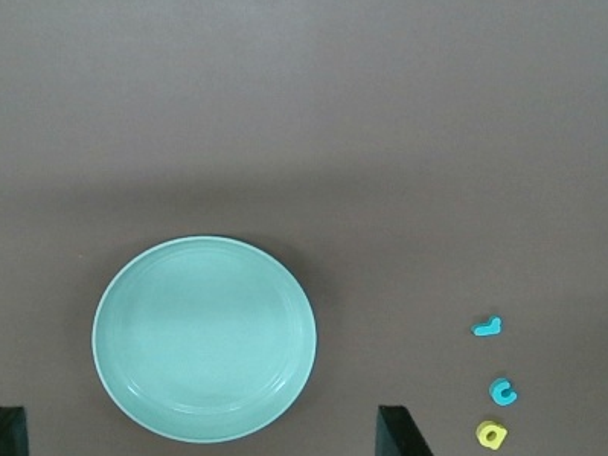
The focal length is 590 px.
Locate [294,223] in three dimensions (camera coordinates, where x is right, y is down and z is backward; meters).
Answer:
(-0.009, -0.005, -0.532)

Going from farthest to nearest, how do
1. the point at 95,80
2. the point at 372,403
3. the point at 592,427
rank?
the point at 592,427 > the point at 372,403 > the point at 95,80

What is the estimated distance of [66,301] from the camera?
522 mm

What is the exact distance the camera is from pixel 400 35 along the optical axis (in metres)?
0.50

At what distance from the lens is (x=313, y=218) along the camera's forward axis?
53.3cm

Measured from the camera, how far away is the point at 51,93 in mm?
472

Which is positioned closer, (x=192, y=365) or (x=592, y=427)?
(x=192, y=365)

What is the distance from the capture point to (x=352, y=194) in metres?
0.53

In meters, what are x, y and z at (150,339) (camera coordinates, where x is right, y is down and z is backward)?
(-0.142, 0.102, -0.537)

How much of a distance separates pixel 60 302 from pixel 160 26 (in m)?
0.26

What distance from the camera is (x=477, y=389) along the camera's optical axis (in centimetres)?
60.1

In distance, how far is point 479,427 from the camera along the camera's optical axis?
0.61 metres

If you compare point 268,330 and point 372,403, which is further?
point 372,403

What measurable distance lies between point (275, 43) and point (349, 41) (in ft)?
0.21

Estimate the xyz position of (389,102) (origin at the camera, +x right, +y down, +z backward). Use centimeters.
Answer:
(7.2, -10.8, -51.5)

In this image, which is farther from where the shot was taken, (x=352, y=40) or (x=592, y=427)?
(x=592, y=427)

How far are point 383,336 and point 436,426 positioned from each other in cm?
11.3

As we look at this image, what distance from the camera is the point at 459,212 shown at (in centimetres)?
55.0

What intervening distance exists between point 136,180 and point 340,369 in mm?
261

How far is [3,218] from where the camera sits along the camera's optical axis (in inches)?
19.46

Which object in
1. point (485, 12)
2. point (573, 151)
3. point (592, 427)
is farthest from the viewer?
point (592, 427)

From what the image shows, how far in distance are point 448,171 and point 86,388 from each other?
1.277ft

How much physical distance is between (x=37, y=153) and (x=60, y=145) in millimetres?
21
